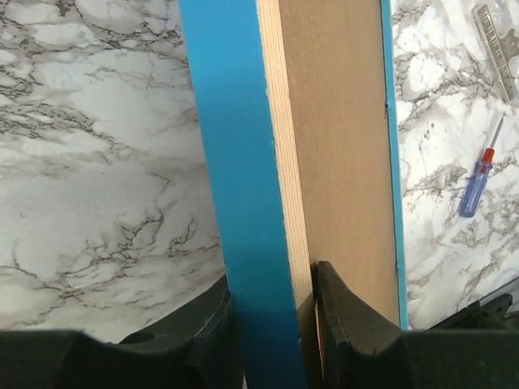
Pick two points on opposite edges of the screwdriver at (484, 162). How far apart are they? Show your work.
Real span ≈ 15.7 cm
Edge pixels: (465, 217), (501, 117)
Span in pixels = √((501 − 465)² + (217 − 117)²) = 106 px
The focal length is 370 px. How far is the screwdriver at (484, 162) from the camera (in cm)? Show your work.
Depth = focal length × real span / span in pixels = 370 × 15.7 / 106 = 54.8 cm
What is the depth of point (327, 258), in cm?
15.8
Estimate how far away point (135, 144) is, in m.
0.260
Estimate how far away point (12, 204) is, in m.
0.225
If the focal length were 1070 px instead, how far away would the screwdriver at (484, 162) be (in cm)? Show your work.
Depth = focal length × real span / span in pixels = 1070 × 15.7 / 106 = 158.5 cm
